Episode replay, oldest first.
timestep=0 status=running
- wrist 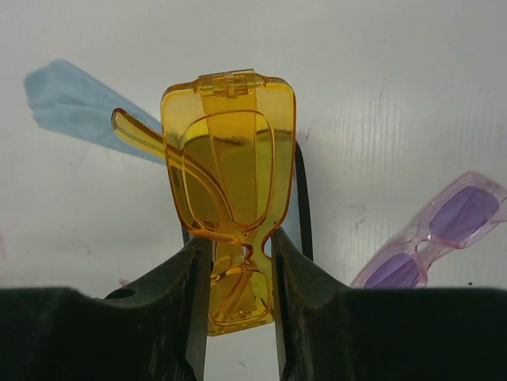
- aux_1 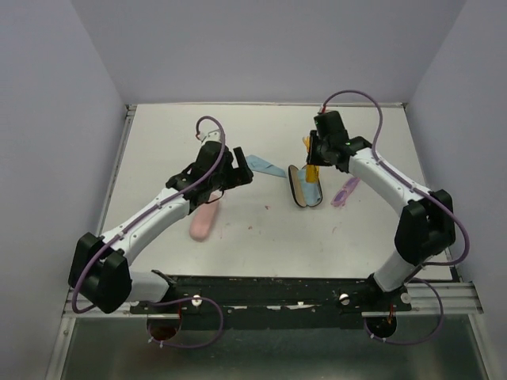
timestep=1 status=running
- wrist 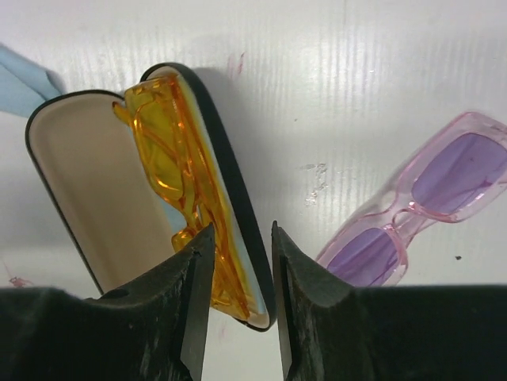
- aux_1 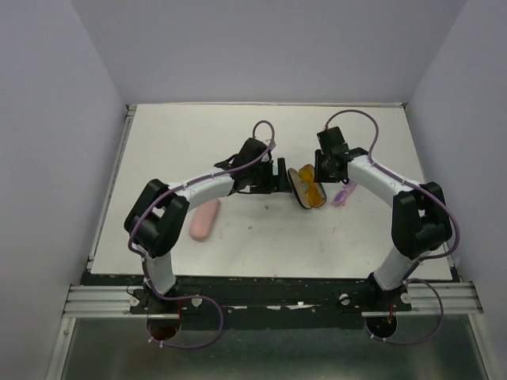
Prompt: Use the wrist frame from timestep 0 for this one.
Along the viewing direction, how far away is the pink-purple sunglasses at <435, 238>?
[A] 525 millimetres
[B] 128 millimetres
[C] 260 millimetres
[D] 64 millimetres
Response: [C]

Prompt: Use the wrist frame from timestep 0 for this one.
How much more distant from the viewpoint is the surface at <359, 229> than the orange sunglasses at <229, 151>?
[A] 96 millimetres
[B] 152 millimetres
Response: [B]

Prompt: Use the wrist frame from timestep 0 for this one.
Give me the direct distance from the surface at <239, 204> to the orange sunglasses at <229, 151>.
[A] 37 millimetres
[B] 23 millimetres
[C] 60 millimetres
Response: [B]

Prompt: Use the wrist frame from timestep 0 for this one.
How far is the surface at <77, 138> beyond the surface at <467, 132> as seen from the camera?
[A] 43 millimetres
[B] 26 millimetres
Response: [A]

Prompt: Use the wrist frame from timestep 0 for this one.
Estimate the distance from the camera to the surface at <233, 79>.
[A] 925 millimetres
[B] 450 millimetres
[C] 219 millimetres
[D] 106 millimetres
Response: [D]

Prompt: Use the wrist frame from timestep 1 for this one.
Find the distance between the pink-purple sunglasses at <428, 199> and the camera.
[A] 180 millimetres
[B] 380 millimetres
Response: [A]

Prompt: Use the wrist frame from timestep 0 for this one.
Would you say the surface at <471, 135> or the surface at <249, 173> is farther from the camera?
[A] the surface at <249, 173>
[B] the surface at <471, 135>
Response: [B]

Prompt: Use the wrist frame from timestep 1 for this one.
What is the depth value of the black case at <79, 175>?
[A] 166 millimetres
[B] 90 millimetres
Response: [A]

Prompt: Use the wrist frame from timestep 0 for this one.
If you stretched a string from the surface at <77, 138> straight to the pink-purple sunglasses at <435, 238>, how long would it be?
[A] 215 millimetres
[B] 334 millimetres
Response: [B]

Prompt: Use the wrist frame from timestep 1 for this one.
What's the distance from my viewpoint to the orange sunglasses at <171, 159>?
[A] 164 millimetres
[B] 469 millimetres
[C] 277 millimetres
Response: [A]

